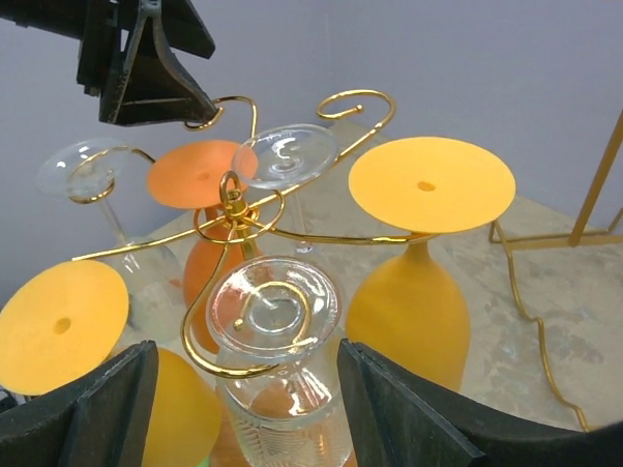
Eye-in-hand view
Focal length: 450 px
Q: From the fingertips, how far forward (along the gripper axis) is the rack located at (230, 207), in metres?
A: 0.135 metres
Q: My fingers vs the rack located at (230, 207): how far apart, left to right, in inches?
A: left: 0.4 inches
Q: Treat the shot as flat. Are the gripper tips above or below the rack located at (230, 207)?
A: below
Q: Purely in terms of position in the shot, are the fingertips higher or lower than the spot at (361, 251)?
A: lower
